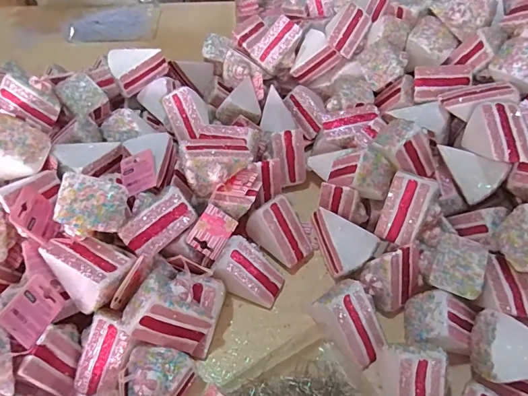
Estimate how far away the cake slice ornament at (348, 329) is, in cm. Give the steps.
Edges: (322, 294), (376, 359)
Physical size ≈ 9.7 cm
Size in pixels = √((376 - 322)² + (359 - 294)²) = 85 px
Focal length ≈ 400 px
Distance = focal length × physical size / size in pixels = 400 × 9.7 / 85 = 45.6 cm
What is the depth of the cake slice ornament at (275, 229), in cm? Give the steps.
Edges: (260, 206), (301, 265)
Physical size ≈ 9.6 cm
Size in pixels = √((301 - 260)² + (265 - 206)²) = 72 px
Distance = focal length × physical size / size in pixels = 400 × 9.6 / 72 = 53.3 cm
